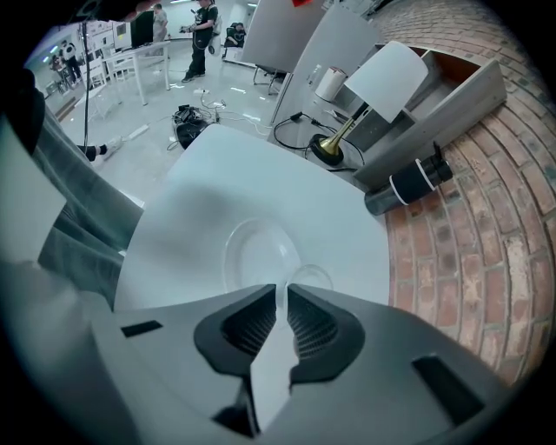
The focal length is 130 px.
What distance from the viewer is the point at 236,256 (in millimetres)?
188

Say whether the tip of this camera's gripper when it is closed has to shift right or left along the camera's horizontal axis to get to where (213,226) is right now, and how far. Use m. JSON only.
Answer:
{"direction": "left", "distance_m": 0.096}

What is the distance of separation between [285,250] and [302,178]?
0.172 metres

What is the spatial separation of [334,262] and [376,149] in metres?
0.560

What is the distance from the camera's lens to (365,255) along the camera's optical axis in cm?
28.9

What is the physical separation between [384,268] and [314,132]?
0.511 meters

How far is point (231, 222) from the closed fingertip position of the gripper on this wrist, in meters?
0.130

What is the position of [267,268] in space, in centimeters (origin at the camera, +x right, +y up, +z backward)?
(-2.0, -7.7, -20.0)

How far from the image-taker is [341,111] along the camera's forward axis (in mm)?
682

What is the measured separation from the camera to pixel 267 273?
0.197 meters

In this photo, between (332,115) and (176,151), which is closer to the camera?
(332,115)

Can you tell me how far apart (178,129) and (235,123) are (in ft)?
2.130

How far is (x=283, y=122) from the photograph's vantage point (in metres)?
0.388

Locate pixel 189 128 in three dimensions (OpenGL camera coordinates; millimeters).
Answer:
(-788, 810, -878)

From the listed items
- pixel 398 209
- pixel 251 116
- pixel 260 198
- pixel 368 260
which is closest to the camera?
pixel 260 198

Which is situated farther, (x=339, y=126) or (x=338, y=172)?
(x=339, y=126)

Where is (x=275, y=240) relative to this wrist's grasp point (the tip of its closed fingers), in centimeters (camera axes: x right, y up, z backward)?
(0.1, 2.0, -11.1)

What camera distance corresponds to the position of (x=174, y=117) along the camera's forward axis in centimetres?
82.5

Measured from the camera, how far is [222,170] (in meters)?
0.229

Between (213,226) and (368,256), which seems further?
(368,256)

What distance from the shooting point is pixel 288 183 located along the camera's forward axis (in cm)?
27.3

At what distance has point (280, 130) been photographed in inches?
14.31

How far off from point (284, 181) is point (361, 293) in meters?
0.306

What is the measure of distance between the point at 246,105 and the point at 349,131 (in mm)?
1731

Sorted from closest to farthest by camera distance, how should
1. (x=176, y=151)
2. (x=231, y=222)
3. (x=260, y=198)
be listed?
(x=231, y=222) < (x=260, y=198) < (x=176, y=151)

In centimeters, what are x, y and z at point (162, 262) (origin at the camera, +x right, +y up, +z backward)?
(-16.8, -6.0, -14.7)

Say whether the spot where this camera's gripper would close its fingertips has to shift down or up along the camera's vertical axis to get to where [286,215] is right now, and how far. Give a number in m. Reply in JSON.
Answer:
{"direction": "up", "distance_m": 0.063}
